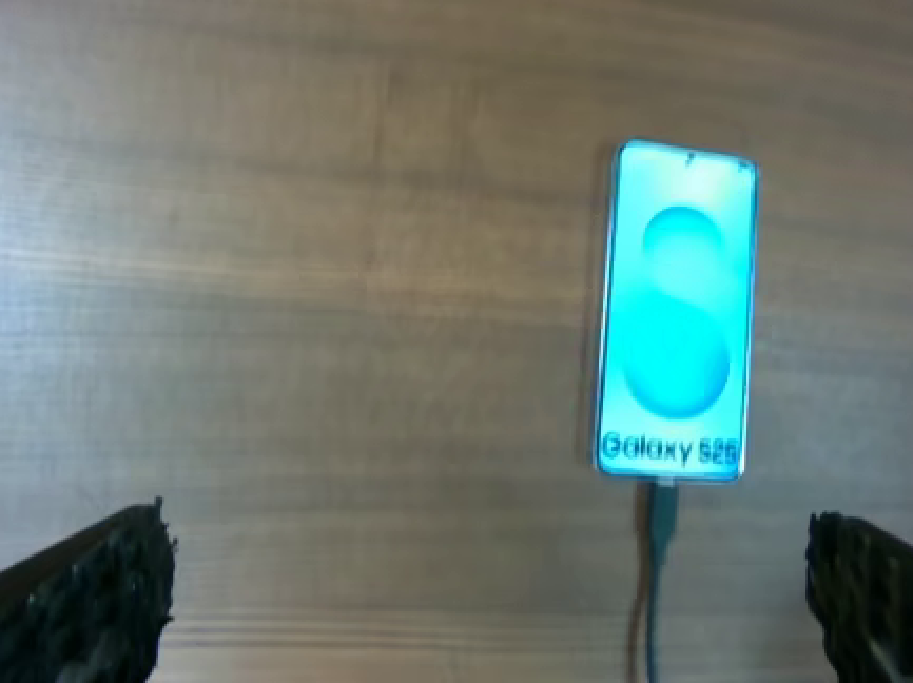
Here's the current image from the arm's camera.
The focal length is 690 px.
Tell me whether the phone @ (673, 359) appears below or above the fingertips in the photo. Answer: Above.
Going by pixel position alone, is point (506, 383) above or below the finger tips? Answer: Above.
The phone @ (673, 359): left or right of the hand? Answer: Right.
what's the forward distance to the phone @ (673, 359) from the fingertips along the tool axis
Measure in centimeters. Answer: 19 centimeters.
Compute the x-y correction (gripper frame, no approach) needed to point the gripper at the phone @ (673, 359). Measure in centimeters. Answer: Right: 7 centimeters, down: 8 centimeters.
